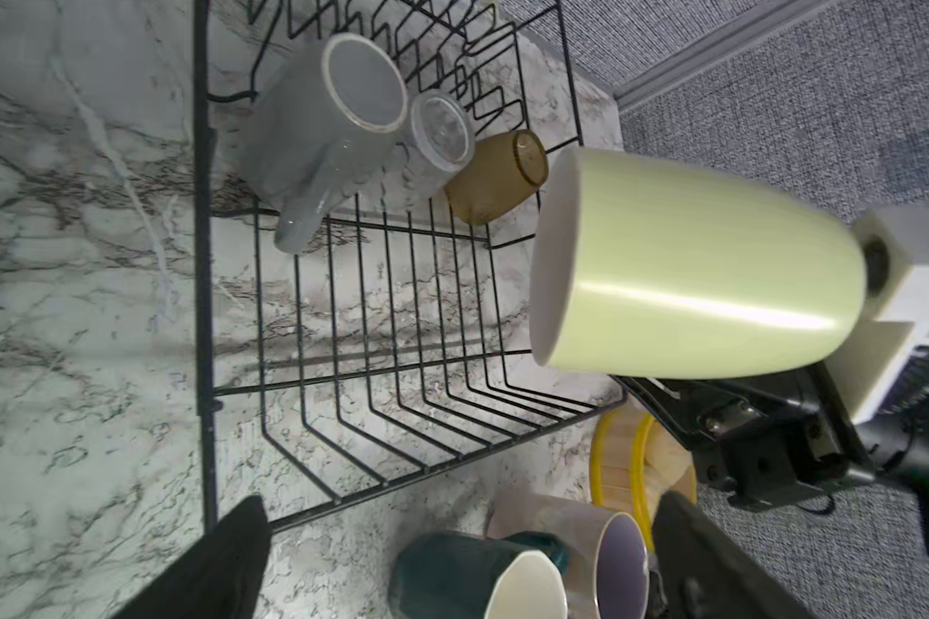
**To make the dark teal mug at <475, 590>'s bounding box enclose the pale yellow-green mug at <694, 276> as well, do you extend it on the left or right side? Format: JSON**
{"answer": "right"}

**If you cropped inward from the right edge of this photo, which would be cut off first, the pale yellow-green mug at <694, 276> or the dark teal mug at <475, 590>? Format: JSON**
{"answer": "the pale yellow-green mug"}

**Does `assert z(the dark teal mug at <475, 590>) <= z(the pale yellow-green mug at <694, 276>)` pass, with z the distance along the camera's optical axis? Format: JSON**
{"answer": "no"}

